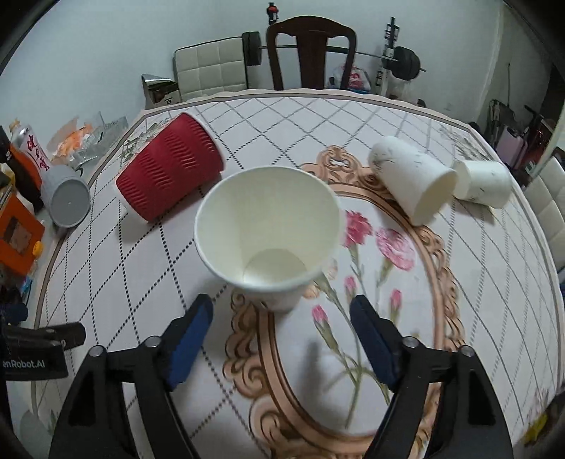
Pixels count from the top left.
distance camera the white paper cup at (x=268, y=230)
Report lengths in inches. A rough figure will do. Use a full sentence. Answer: The camera is separated from the white paper cup at (x=268, y=230) by 7 inches.
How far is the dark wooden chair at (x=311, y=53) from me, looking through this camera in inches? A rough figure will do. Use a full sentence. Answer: From where the picture was taken, the dark wooden chair at (x=311, y=53) is about 29 inches away.
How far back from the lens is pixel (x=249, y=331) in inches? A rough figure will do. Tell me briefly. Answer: Pixel (x=249, y=331) sits 6 inches from the camera.
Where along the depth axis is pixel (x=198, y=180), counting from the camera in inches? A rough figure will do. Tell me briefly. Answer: From the lens, pixel (x=198, y=180) is about 8 inches away.
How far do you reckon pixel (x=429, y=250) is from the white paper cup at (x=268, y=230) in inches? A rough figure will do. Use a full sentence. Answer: Pixel (x=429, y=250) and the white paper cup at (x=268, y=230) sit about 7 inches from each other.
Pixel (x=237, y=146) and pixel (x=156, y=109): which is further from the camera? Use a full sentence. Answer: Checking pixel (x=237, y=146) against pixel (x=156, y=109), the farther from the camera turns out to be pixel (x=156, y=109).
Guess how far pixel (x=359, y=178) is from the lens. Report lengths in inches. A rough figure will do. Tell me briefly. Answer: Along the camera's viewing axis, pixel (x=359, y=178) is 10 inches out.
